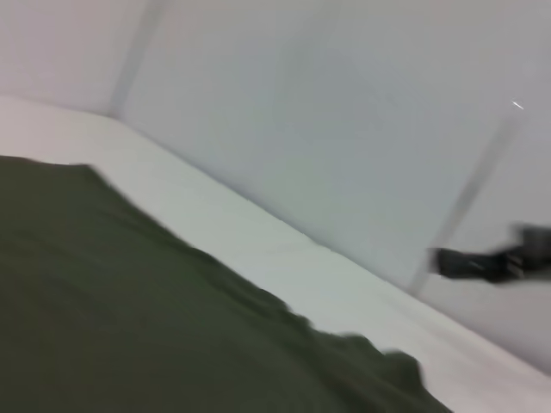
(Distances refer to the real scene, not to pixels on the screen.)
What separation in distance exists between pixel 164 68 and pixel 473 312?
745 mm

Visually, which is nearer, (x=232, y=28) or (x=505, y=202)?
(x=505, y=202)

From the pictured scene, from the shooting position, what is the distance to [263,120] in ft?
3.20

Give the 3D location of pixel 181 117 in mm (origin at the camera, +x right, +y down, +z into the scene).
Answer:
(-180, -189, 1070)

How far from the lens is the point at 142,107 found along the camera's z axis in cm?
111.7

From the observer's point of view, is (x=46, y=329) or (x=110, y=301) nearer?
(x=46, y=329)

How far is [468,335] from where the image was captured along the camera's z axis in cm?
77.0

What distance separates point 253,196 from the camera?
99.2 cm

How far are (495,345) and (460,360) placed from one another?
17.0cm

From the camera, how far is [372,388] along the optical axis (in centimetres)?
48.2

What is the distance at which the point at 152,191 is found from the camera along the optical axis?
788mm

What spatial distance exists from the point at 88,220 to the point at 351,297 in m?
0.36

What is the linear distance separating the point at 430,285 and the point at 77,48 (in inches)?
30.59

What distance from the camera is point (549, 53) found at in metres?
0.74

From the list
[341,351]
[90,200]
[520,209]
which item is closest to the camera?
[341,351]

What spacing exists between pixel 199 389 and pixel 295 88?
664mm

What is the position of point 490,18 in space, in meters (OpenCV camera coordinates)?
(0.325, -0.283, 0.781)

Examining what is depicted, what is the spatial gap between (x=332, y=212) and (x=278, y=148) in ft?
0.52

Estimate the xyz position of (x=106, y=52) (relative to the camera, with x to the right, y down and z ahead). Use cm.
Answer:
(-32.8, -31.8, 106.3)

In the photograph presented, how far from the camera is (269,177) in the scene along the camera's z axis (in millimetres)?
975

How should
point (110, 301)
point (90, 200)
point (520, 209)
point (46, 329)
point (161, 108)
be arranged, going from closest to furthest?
point (46, 329), point (110, 301), point (90, 200), point (520, 209), point (161, 108)

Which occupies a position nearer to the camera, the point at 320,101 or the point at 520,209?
the point at 520,209

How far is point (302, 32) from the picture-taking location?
92.8 cm
